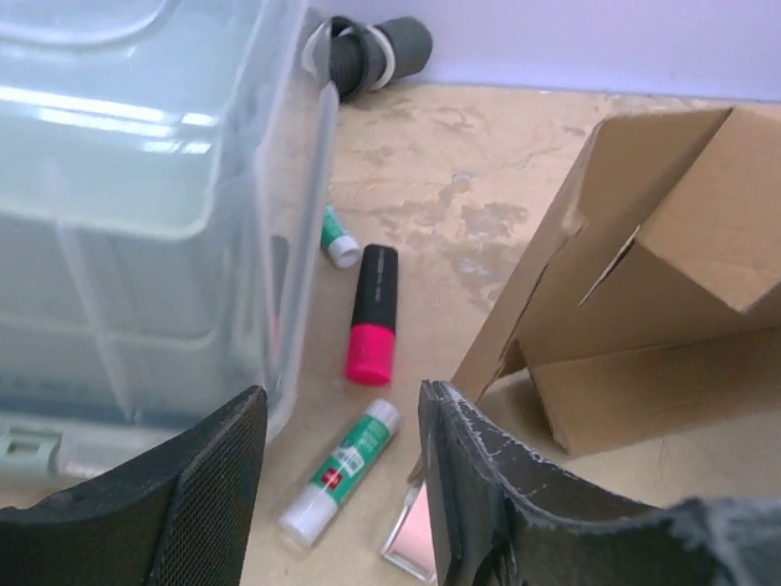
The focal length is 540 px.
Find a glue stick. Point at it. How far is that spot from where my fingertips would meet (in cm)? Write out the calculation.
Where the fingertips would meet: at (350, 390), depth: about 14.8 cm
Glue stick: at (336, 479), depth: about 26.2 cm
Ahead = object depth - fingertip depth = 26.2 - 14.8 = 11.4 cm
Right of the fingertips: about -1.3 cm
Down from the fingertips: about 6.3 cm
Total distance = sqrt(ahead^2 + right^2 + down^2) = sqrt(11.4^2 + (-1.3)^2 + 6.3^2) = 13.1 cm
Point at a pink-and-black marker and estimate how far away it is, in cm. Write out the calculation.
Position in the image: (372, 336)
Edges: (353, 312), (395, 317)
Span in pixels = sqrt((395 - 353)^2 + (317 - 312)^2) = 42 px
Real span: about 2.6 cm
Distance = focal length * real span / span in pixels = 540 * 2.6 / 42 = 33.4 cm
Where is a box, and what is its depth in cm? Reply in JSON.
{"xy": [694, 310], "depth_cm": 33.4}
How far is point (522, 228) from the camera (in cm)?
42.8
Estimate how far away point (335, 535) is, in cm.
26.3
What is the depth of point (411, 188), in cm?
43.4
